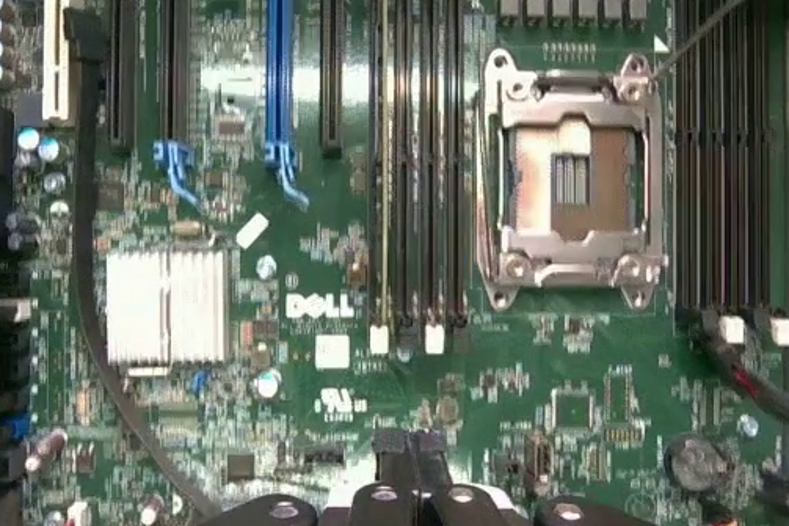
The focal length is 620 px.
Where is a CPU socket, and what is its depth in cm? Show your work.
Position in the image: (568, 151)
Edges: (571, 71), (571, 286)
Apparent size = 286 - 71 = 215 px
Physical size: about 8.5 cm
Distance from the camera = focal length * physical size / apparent size = 620 * 8.5 / 215 = 24.5 cm
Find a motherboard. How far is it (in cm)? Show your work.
Position in the image: (405, 197)
Edges: (13, 210), (781, 201)
Apparent size = sqrt((781 - 13)^2 + (210 - 201)^2) = 768 px
Physical size: about 31.0 cm
Distance from the camera = focal length * physical size / apparent size = 620 * 31.0 / 768 = 25.0 cm
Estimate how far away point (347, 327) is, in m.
0.24
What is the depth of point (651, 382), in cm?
25.0
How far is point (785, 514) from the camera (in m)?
0.25
